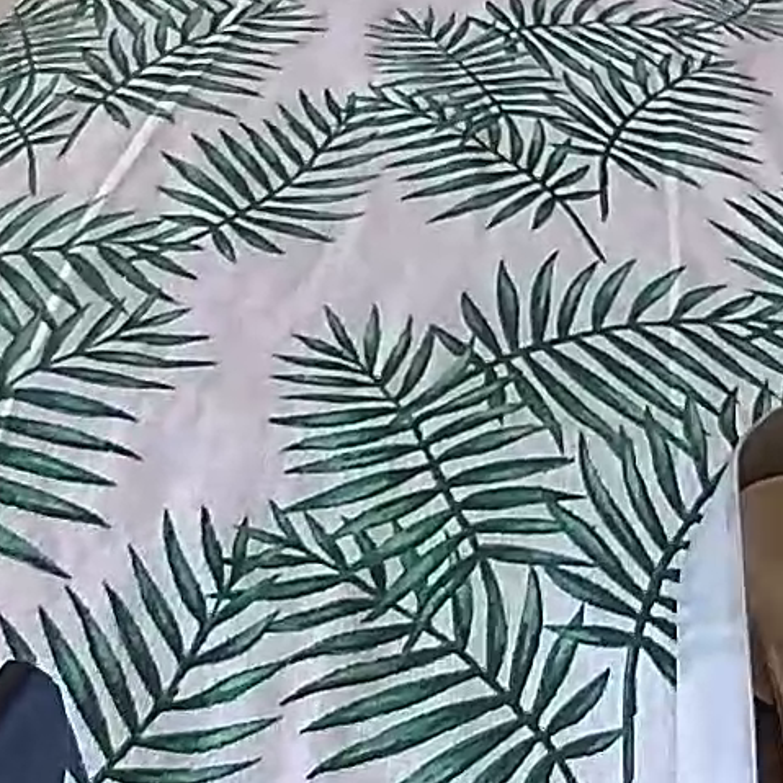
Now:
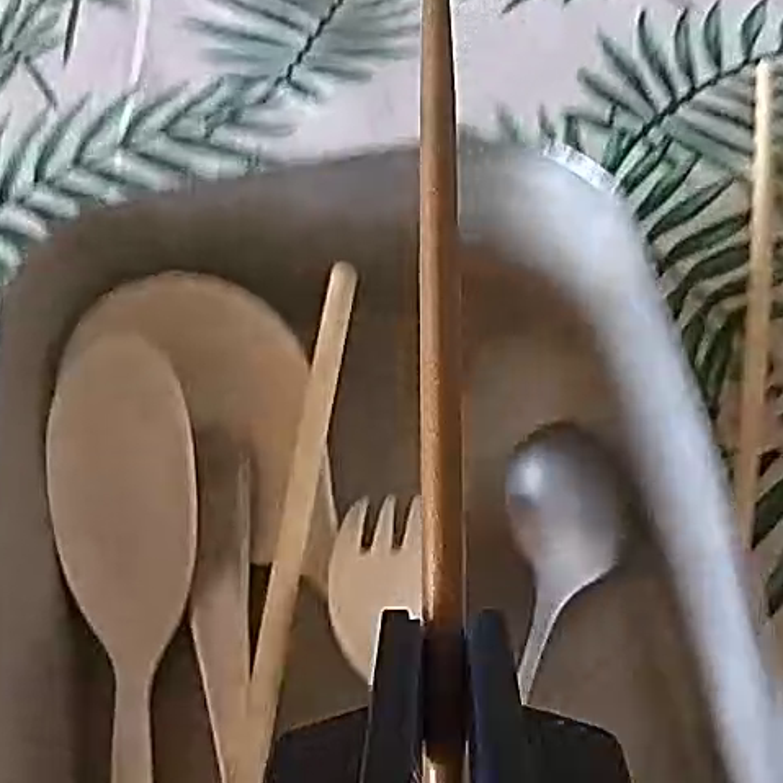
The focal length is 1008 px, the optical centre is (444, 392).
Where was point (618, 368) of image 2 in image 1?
out of view
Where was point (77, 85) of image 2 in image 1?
[621, 246]
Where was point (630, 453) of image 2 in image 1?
out of view
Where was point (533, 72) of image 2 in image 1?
out of view
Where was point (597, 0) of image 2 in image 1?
out of view
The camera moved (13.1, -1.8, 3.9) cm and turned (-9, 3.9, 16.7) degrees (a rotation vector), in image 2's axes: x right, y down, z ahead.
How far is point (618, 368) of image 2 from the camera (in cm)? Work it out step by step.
Same point in image 1: out of view, so can't triangulate
Estimated depth: about 20.4 cm
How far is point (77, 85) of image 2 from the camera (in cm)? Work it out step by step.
Same point in image 1: (621, 246)
Lens distortion: too large to triangulate
Estimated depth: about 29.5 cm
